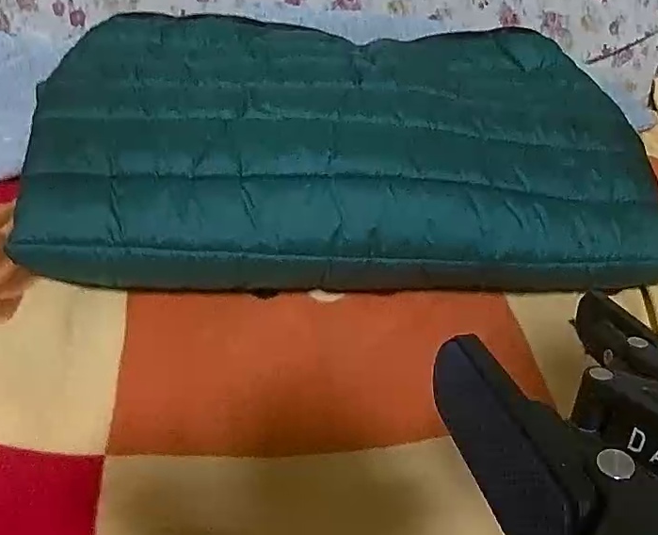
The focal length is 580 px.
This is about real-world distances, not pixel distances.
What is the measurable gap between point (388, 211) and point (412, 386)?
10.1 centimetres

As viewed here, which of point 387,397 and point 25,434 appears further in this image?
point 387,397

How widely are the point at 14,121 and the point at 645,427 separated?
20.93 inches

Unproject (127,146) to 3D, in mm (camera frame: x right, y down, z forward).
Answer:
(-119, -72, 326)

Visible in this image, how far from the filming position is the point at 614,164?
1.272 ft

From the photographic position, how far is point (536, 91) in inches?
17.27

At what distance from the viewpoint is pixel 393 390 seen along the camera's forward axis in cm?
32.8

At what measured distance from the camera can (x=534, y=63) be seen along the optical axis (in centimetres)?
48.9

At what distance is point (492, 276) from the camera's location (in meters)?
0.35

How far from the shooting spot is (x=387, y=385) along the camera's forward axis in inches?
13.00

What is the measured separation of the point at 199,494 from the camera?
0.895 feet

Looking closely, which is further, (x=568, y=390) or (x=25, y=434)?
(x=568, y=390)

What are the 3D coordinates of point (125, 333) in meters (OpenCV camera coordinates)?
(-0.116, 0.041, 0.323)

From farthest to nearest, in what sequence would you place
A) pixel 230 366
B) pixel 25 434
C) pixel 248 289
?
1. pixel 248 289
2. pixel 230 366
3. pixel 25 434

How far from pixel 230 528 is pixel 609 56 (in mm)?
672

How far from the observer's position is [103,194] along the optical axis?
1.021ft

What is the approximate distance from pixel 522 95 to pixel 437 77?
0.242ft

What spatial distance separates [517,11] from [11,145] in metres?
0.57

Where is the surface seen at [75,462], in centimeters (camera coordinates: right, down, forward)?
(-12.3, 10.4, 26.7)

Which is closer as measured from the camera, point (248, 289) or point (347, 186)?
point (347, 186)

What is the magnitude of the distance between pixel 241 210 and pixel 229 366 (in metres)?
0.09

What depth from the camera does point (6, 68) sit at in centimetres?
48.6

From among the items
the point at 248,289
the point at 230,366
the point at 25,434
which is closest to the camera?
the point at 25,434
